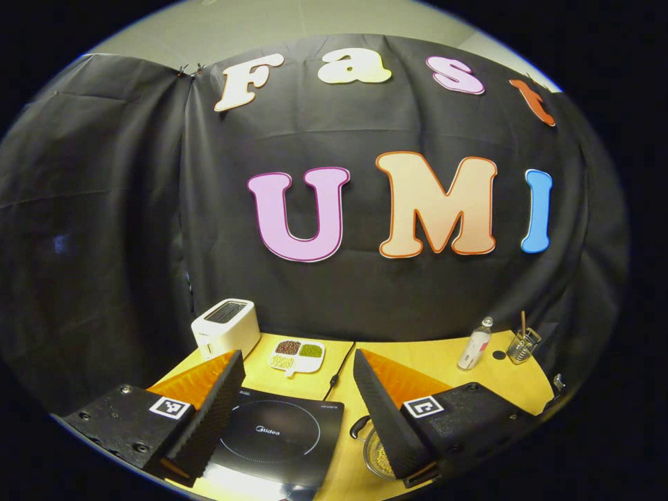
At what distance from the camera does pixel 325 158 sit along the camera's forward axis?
1.815 feet

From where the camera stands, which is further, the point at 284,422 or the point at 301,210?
the point at 301,210

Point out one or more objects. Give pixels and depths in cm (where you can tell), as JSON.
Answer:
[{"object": "black induction cooktop", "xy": [277, 438]}, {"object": "yellow tabletop", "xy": [431, 362], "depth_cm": 52.4}]

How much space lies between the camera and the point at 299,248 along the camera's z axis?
620 mm

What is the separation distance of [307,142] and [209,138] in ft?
1.203

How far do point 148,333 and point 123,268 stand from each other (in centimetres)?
28.1

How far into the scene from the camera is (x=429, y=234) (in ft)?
1.814

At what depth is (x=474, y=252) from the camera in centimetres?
54.1

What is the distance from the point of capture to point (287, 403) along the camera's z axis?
344 millimetres

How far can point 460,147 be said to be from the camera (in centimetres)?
49.7

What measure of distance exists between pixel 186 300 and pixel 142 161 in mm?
603

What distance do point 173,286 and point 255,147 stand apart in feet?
2.046

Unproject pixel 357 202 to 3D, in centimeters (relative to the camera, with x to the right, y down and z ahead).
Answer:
(6.4, -14.3, 57.1)

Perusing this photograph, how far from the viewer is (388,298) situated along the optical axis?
617 mm

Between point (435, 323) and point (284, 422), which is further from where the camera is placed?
point (435, 323)

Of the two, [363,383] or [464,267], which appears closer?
[363,383]

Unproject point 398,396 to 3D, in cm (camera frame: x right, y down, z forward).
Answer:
(3.6, 8.0, 8.5)

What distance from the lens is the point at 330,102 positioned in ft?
1.681
